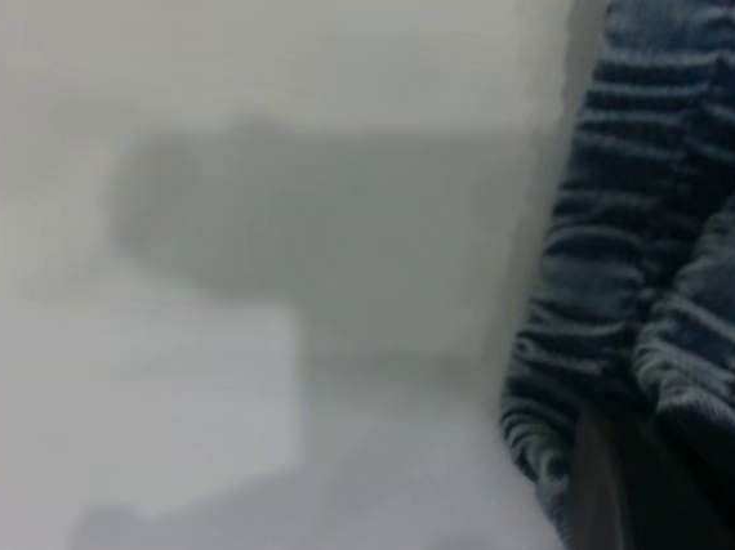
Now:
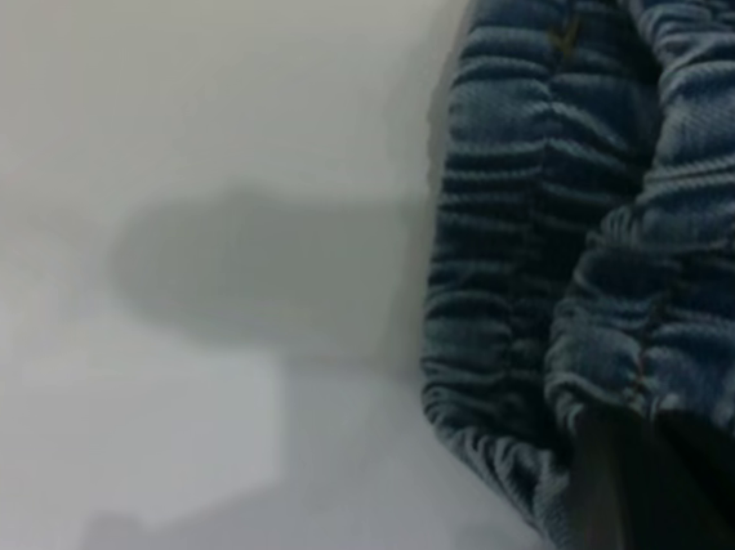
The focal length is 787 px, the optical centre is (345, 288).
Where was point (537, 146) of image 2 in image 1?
[708, 58]
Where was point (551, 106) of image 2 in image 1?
[728, 12]
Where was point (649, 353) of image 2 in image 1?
out of view
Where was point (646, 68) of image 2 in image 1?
out of view
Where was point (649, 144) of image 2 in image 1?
out of view
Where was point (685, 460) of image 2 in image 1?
on the gripper
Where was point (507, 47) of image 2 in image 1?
out of view
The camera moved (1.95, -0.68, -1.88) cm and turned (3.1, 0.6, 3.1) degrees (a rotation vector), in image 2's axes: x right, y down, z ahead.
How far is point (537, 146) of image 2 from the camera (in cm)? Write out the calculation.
Match in image 1: (708, 58)
Lens distortion: small
Without the rotation = (708, 58) rotated by (-3.1, -0.6, -3.1) degrees = (681, 86)
Shift in x = 681 − 537 = 144 px
Pixels from centre = 681 − 345 = 336 px
Depth = (focal length × move right − pixels from centre × move ahead) / shift = (787 × 1.95 − 336 × (-1.88)) / 144 = (1534.65 − (-631.68)) / 144 = 2166.33 / 144 = 15.0 cm
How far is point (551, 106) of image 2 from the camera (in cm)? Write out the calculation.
Match in image 1: (728, 12)
Lens distortion: small
Without the rotation = (728, 12) rotated by (-3.1, -0.6, -3.1) degrees = (697, 41)
Shift in x = 697 − 551 = 146 px
Pixels from centre = 697 − 345 = 352 px
Depth = (focal length × move right − pixels from centre × move ahead) / shift = (787 × 1.95 − 352 × (-1.88)) / 146 = (1534.65 − (-661.76)) / 146 = 2196.41 / 146 = 15.0 cm
